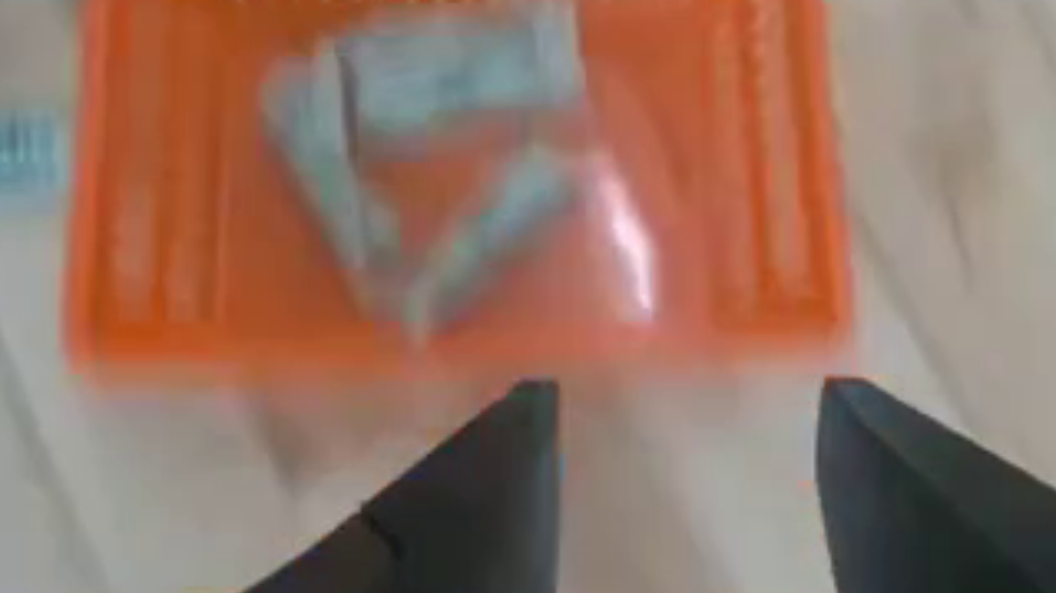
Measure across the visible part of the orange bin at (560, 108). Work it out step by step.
True size ≈ 15.1 cm
Edge pixels: (83, 102), (828, 112)
Size in pixels = √((828 - 83)² + (112 - 102)²) = 745 px
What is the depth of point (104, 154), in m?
0.211
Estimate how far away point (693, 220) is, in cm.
27.6
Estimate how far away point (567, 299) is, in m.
0.269
